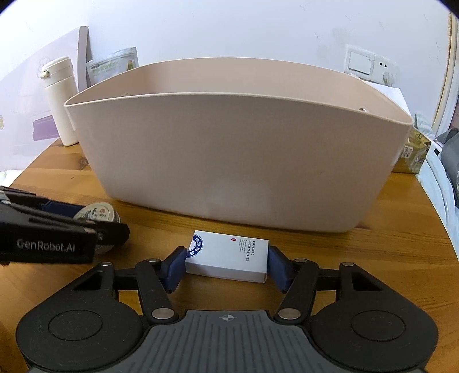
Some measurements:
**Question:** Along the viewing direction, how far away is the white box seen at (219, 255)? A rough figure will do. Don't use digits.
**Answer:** one hundred twenty-six millimetres

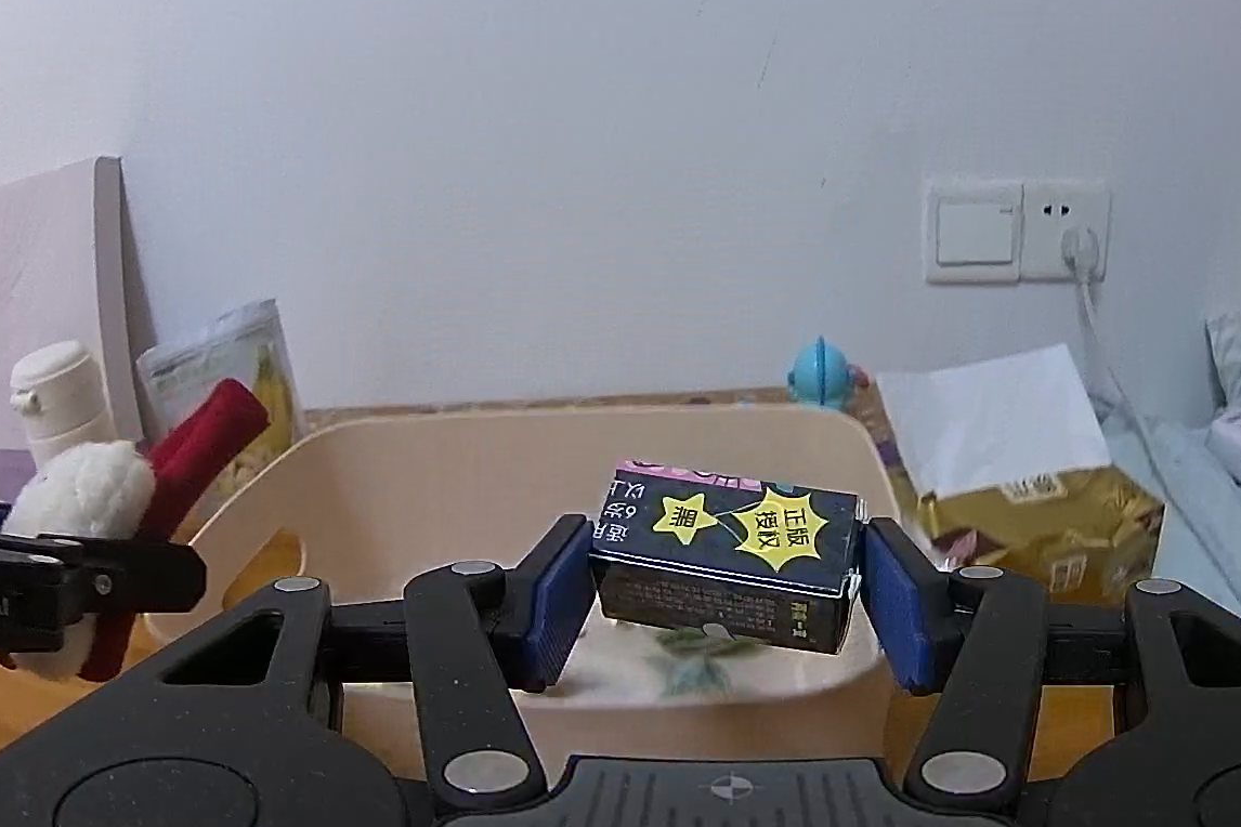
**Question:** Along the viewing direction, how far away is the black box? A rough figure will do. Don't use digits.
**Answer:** one hundred twenty-three millimetres

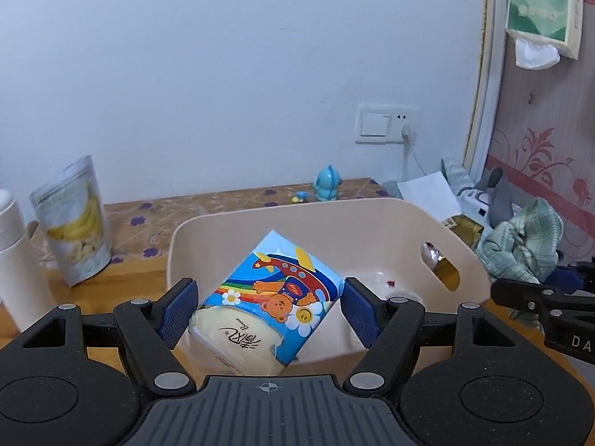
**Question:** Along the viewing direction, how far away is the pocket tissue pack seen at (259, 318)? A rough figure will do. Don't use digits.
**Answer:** one hundred twenty millimetres

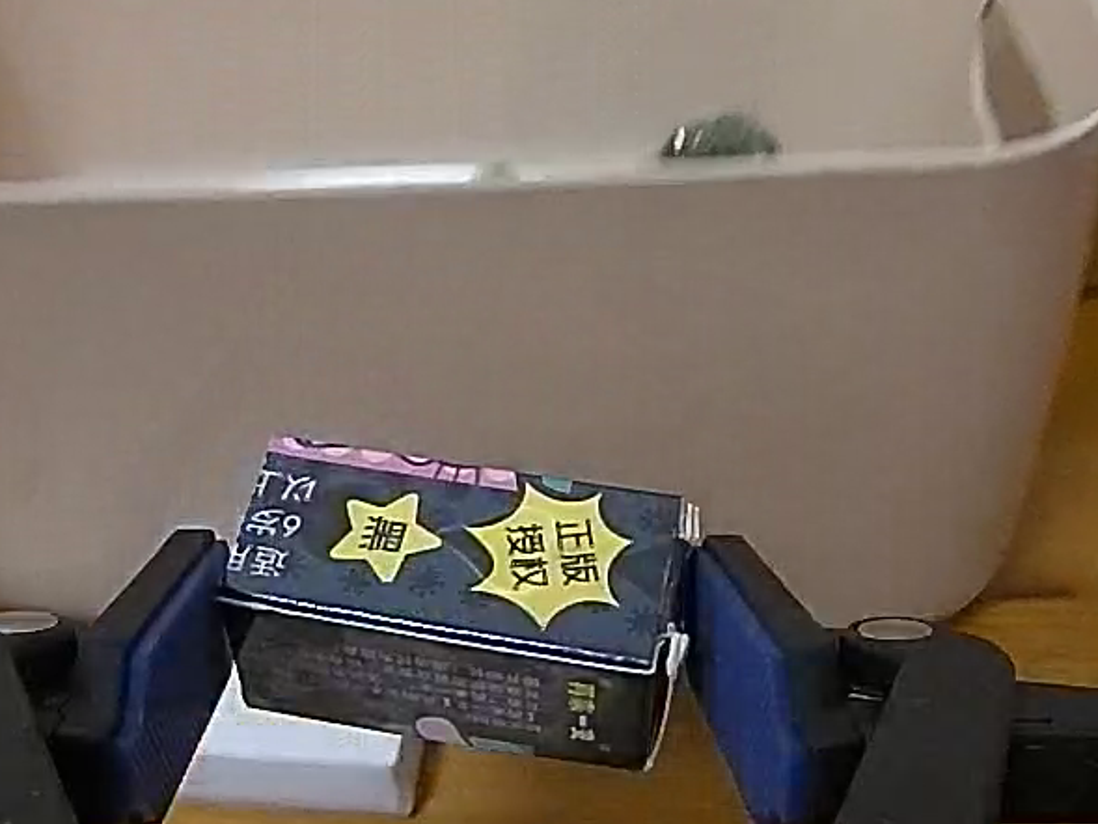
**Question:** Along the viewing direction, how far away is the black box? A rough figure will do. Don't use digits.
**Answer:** one hundred twenty-two millimetres

